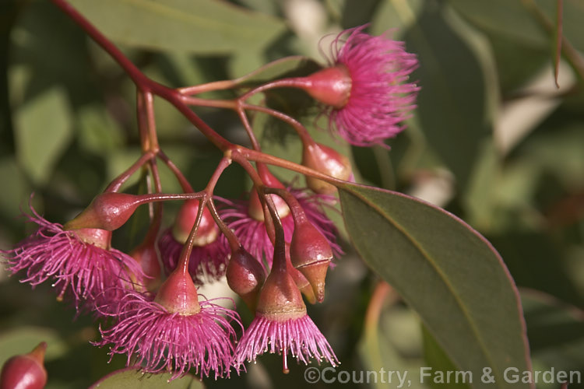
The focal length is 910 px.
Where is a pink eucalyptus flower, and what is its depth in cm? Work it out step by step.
Location: (171, 336)
Edge pixels: (100, 328), (232, 345)
Span in the image = √((232 - 100)² + (345 - 328)²) = 133 px
Real span ≈ 3.0 cm
Depth = focal length · real span / span in the image = 910 · 3.0 / 133 = 20.5 cm
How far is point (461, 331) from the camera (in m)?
0.202
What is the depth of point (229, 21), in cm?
28.8
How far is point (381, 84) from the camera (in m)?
0.235
